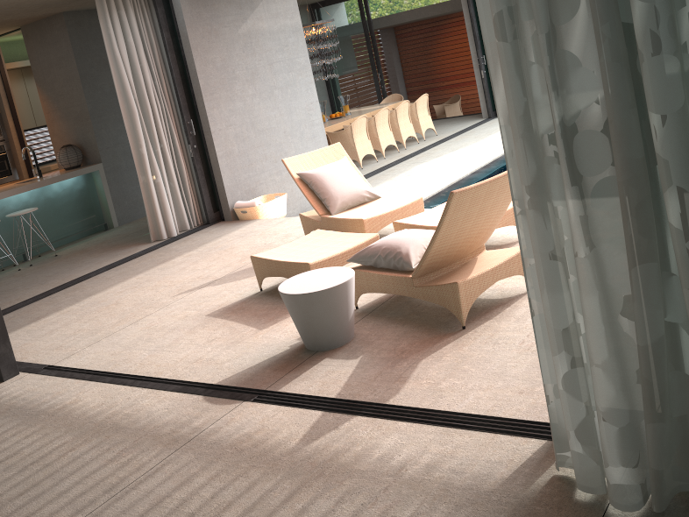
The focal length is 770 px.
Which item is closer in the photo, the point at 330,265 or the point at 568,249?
the point at 568,249

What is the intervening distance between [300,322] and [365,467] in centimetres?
147

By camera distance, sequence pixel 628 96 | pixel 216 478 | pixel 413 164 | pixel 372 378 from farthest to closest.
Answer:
pixel 413 164 → pixel 372 378 → pixel 216 478 → pixel 628 96

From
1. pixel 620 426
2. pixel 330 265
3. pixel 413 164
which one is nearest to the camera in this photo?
pixel 620 426

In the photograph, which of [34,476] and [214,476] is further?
[34,476]

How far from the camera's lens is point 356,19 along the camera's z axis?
58.2ft

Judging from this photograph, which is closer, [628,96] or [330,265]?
[628,96]

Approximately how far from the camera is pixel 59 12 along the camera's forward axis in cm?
984

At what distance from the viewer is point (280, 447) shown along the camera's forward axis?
3.62 m

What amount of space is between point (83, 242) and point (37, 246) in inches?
22.1

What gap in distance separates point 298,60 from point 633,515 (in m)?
8.62

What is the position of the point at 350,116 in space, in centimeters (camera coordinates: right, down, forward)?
(11, -262, 1420)

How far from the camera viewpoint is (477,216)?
181 inches

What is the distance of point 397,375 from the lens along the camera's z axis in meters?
4.14

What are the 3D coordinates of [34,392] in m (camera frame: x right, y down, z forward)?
(-1.96, 0.84, 5.00)

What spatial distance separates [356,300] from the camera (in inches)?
206

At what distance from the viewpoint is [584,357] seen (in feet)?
9.03

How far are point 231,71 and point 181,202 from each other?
1.74 m

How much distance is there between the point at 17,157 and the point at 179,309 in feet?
21.9

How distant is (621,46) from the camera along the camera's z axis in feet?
7.29

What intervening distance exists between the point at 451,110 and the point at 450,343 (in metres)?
15.7

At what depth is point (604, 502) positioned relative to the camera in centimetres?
277

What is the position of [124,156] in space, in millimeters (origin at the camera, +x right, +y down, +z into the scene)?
(-3070, -1418, 10656)
